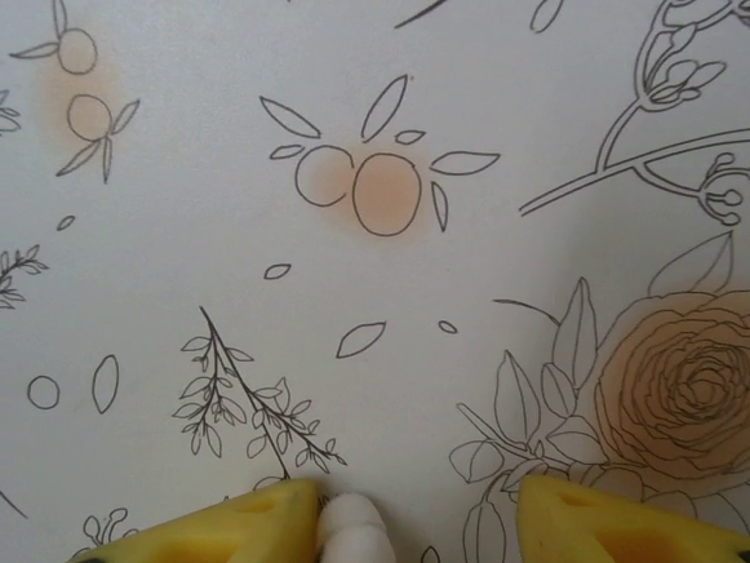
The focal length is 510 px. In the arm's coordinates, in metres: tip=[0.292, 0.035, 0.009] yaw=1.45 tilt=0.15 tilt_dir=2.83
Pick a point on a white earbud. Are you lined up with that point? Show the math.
White earbud: at (358, 562)
Going straight down, the gripper lands at: (417, 499)
Offset right in the picture ≈ -0.010 m
Offset up in the picture ≈ 0.004 m
Picture right, in the arm's axes = (cos(yaw), sin(yaw)) = (cos(1.45), sin(1.45)) = (0.121, 0.993)
Picture up, in the arm's axes = (-sin(yaw), cos(yaw)) = (-0.993, 0.121)
Move = offset right * picture right + offset up * picture up = -0.010 * (0.121, 0.993) + 0.004 * (-0.993, 0.121) = (-0.005, -0.009) m
New position = tip + move = (0.292, 0.035) + (-0.005, -0.009) = (0.287, 0.026) m
Length of the move = sqrt((-0.005)^2 + (-0.009)^2) = 0.010 m
Lined up (within 0.02 m)? 0.010 < 0.02, so yes
